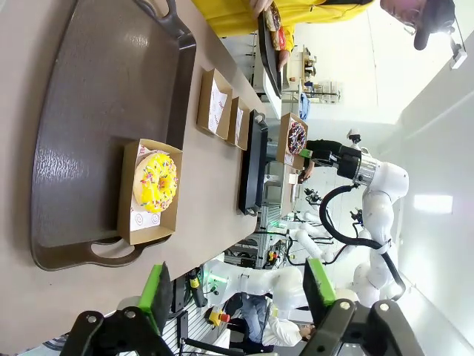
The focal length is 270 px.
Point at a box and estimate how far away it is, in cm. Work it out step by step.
Location: (155, 233)
Edge pixels: (145, 242), (154, 141)
Apparent span = √((154 − 145)² + (242 − 141)²) = 101 px
True span ≈ 15.0 cm
Depth = focal length × true span ÷ apparent span = 270 × 15.0 ÷ 101 = 40.1 cm
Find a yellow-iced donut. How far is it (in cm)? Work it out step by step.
Location: (155, 181)
Edge pixels: (155, 153), (155, 212)
Apparent span = 212 − 153 = 59 px
True span ≈ 8.9 cm
Depth = focal length × true span ÷ apparent span = 270 × 8.9 ÷ 59 = 40.7 cm
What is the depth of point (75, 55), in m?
0.247
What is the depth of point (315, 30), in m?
4.560
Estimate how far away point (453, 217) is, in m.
2.191
